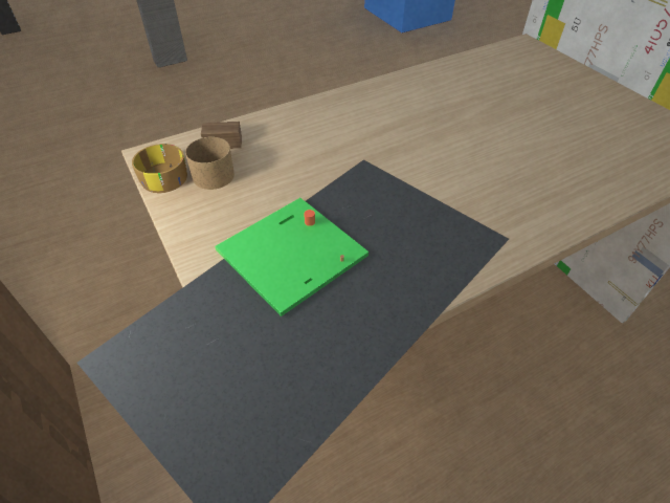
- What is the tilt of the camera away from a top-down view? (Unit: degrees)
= 42
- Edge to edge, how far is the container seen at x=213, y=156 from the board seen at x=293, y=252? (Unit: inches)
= 5
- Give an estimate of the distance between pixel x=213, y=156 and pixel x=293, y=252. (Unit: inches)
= 12
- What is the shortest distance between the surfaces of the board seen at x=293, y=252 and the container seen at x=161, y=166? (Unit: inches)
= 7
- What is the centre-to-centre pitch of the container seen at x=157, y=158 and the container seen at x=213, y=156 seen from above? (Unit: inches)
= 4
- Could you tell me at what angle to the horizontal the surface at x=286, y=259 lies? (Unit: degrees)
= 0
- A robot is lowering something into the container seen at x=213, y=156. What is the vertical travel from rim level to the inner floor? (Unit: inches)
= 2
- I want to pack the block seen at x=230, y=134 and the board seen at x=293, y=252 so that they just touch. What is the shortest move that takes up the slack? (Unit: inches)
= 8
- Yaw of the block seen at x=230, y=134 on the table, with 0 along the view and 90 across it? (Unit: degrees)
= 84
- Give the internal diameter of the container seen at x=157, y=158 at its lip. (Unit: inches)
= 3
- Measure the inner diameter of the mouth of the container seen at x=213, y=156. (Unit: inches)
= 3
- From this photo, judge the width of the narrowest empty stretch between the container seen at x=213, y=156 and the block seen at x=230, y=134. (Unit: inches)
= 2
